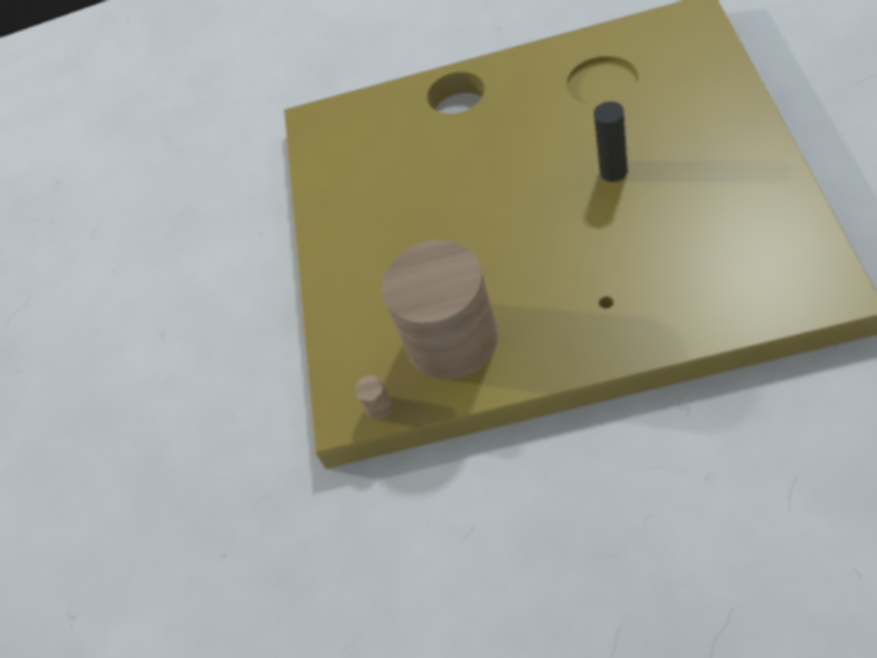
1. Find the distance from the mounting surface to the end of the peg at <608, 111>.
3.2 cm
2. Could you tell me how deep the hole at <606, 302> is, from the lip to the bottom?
0.4 cm
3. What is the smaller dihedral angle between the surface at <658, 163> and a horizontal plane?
0°
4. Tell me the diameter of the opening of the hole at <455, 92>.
2.6 cm
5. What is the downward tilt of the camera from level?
54°
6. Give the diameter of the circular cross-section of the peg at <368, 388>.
1.0 cm
